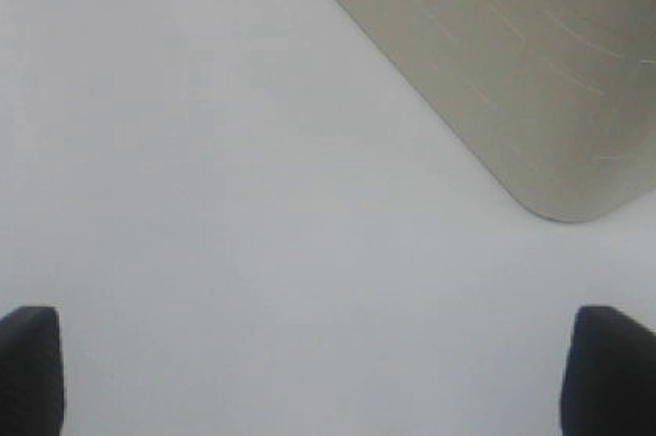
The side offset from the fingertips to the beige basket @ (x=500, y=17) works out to 92 mm to the right.
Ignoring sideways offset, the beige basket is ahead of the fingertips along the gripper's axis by 258 mm.
